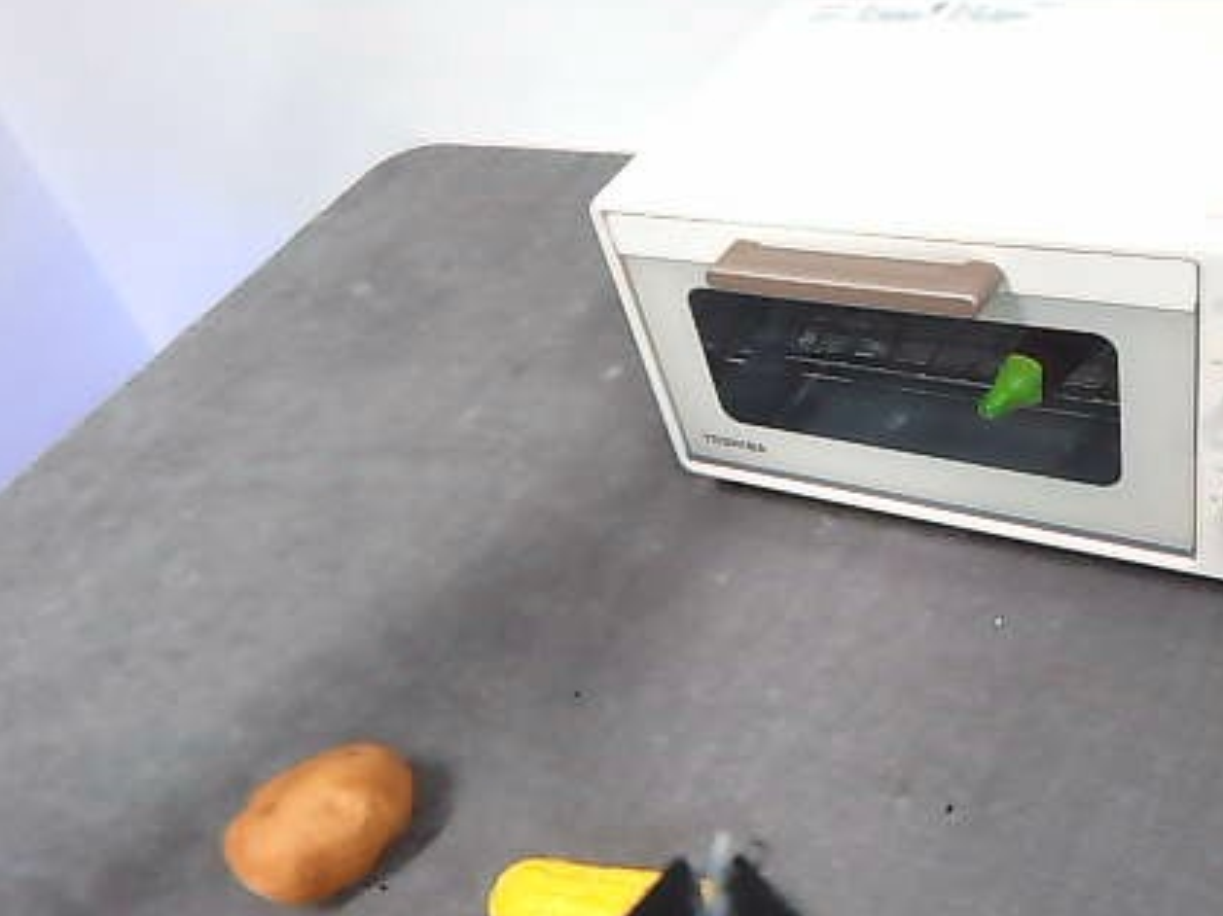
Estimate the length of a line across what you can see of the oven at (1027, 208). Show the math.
True span ≈ 25.9 cm
Edges: (978, 530), (1059, 5)
Apparent span = sqrt((1059 - 978)^2 + (530 - 5)^2) = 531 px
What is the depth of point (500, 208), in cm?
109.6
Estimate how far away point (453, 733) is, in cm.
70.8
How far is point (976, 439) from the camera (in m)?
0.64
